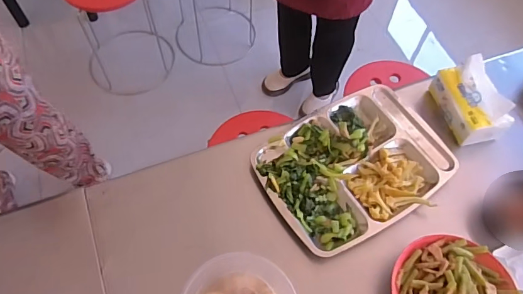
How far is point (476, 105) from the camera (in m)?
0.761
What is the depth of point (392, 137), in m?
0.743
